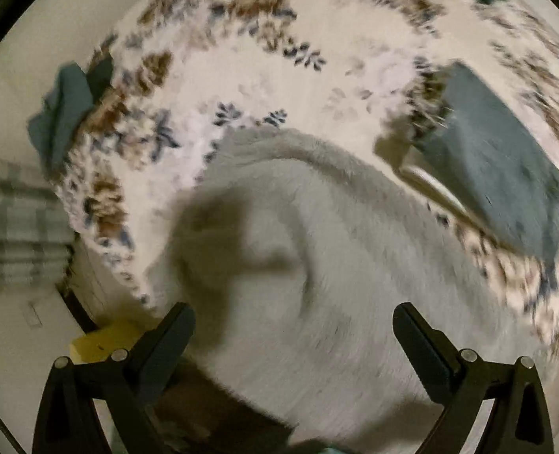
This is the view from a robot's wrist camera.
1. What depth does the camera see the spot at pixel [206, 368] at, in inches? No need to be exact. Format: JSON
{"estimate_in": 13}
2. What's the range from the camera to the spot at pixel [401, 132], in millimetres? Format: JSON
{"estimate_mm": 337}
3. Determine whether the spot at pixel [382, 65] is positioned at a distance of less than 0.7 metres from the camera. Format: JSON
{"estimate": true}
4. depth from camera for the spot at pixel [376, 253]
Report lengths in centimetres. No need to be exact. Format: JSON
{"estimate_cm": 31}
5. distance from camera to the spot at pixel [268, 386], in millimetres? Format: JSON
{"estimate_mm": 320}
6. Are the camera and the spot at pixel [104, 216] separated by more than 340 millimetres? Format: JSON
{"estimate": true}
